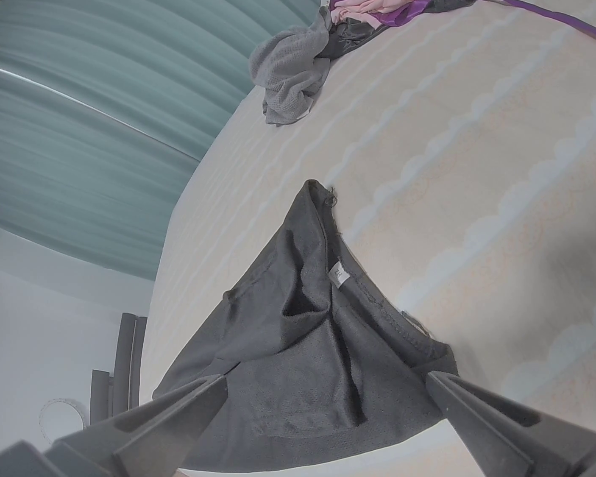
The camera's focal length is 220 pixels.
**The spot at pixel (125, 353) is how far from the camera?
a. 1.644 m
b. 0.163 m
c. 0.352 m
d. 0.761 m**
a.

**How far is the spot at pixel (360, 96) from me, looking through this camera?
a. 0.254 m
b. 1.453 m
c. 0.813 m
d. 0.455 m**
a.

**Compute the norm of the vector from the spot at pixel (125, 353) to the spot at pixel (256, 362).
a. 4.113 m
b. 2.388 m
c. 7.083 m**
b.

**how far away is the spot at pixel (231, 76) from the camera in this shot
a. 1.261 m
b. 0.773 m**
a.

